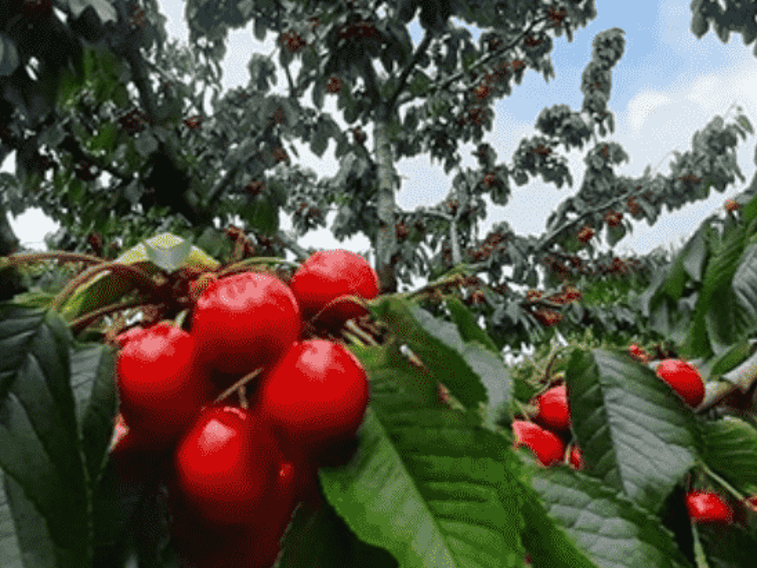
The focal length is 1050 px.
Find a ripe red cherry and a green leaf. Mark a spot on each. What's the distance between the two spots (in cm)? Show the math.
Ripe red cherry: pixel (227, 465), depth ≈ 21.3 cm
Green leaf: pixel (431, 495), depth ≈ 19.7 cm
Difference across the image ≈ 4.2 cm
Depth difference = 21.3 - 19.7 = 1.6 cm
Straight-line distance = sqrt(difference across the image^2 + depth difference^2) = sqrt(4.2^2 + 1.6^2) = 4.5 cm
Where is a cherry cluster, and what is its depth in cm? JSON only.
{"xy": [243, 411], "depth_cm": 23.0}
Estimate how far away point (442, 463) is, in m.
0.203
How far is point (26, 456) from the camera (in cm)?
19.3
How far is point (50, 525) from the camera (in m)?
0.187
